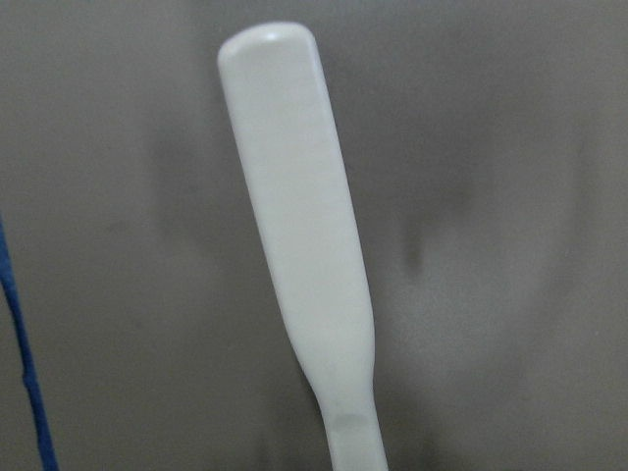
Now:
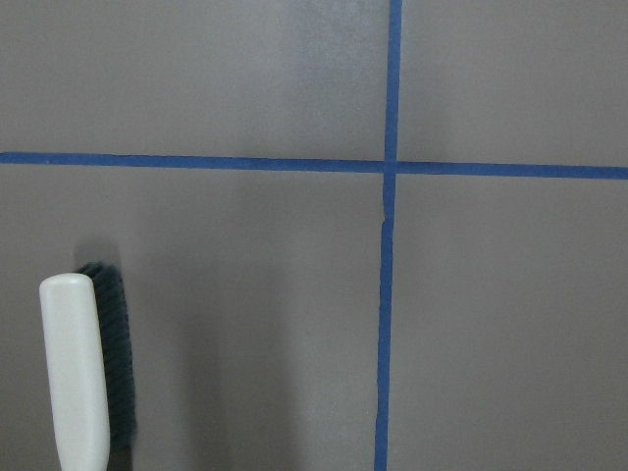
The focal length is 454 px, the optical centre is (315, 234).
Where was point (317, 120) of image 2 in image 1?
out of view
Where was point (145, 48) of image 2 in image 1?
out of view
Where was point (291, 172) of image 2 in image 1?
out of view
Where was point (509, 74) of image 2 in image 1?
out of view
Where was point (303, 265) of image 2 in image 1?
out of view
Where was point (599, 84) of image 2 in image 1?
out of view
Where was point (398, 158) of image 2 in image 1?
out of view
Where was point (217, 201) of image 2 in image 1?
out of view
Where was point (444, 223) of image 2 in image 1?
out of view
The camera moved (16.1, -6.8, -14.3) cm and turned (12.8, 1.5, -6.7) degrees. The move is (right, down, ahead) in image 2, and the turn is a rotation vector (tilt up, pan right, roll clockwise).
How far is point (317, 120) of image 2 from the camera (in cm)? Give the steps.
Match in image 1: out of view, so can't triangulate
Depth ≈ 37.3 cm
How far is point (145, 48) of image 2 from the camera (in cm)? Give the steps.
Match in image 1: out of view, so can't triangulate
Depth ≈ 38.1 cm
